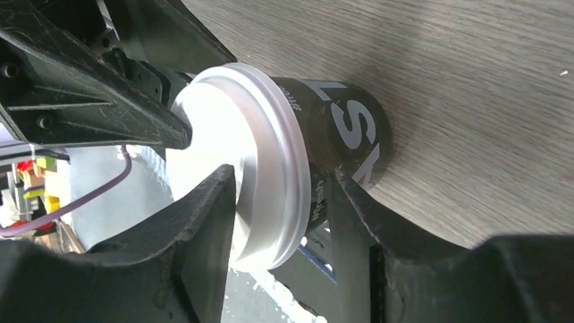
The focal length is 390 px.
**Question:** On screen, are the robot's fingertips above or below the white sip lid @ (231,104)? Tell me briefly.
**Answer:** The robot's fingertips appear below the white sip lid @ (231,104) in the picture.

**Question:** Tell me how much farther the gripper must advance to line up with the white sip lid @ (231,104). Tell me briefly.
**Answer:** 2.1 cm forward.

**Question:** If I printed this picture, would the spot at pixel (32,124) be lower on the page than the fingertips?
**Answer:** No.

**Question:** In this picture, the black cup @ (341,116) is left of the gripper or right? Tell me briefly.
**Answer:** Looks like right.

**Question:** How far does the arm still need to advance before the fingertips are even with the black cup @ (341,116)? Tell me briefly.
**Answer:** 3.6 cm from the fingertips.

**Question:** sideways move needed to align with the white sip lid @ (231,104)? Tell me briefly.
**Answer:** Roughly 1.9 cm to the left.

